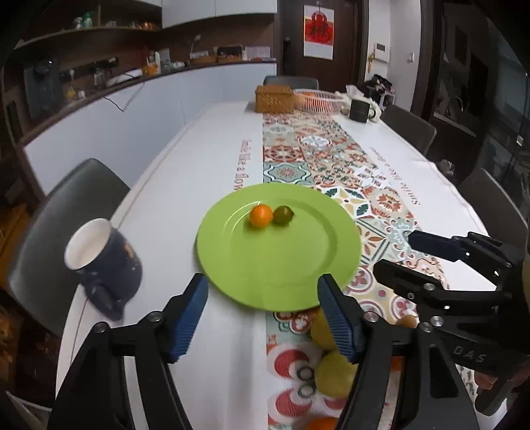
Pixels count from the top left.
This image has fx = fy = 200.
Edge to edge, how wide is the orange seen at [262, 215]? [millimeters] Answer: 35 mm.
Any idea how far the dark blue mug seen at [98, 253] is from the pink basket seen at [310, 100]? [millimeters] Answer: 890 mm.
distance camera the pink basket
[millimeters] Answer: 740 mm.
